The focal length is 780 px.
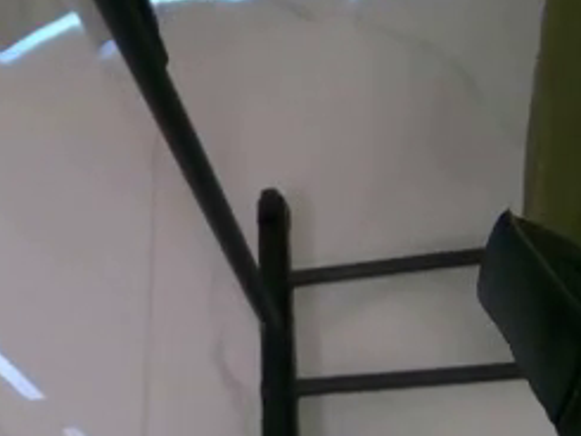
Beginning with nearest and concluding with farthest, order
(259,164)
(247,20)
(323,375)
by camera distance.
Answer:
(323,375) → (259,164) → (247,20)

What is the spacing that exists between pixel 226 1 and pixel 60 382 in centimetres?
69.2

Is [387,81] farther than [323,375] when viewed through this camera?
Yes

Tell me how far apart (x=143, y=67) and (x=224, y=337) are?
474 millimetres

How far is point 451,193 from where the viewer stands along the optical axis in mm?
1013

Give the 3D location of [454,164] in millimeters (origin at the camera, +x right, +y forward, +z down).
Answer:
(197, 1038, -65)

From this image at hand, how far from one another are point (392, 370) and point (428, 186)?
25.5 cm

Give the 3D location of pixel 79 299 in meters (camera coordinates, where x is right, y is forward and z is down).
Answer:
(-0.286, 1.017, 0.112)

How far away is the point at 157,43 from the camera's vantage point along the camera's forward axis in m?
0.557

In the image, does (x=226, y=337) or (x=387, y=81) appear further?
(x=387, y=81)

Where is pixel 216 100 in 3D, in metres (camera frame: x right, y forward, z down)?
(-0.114, 1.181, -0.177)

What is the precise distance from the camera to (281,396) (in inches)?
33.99

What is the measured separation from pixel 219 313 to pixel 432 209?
291mm

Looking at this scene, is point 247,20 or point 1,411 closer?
point 1,411

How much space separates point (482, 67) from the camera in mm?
1117

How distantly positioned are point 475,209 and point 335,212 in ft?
0.542

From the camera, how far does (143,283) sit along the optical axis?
1.015 m

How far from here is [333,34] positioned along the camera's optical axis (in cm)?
120.9

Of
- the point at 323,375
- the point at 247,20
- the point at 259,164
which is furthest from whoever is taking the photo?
the point at 247,20

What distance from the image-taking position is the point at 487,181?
3.324ft

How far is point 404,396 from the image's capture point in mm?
871

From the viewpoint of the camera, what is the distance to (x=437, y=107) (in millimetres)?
1094

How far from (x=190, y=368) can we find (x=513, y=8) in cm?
67.1
